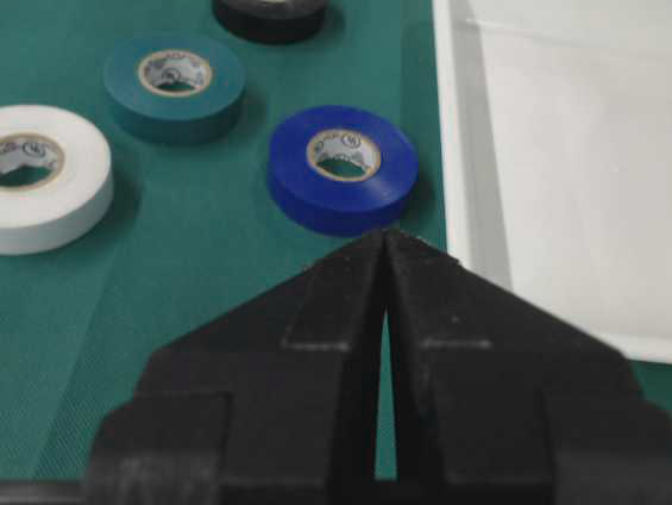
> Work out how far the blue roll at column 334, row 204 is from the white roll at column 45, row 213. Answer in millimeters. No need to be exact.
122 millimetres
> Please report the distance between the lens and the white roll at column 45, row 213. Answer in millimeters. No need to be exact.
316 millimetres
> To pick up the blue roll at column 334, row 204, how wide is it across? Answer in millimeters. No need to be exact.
70 millimetres
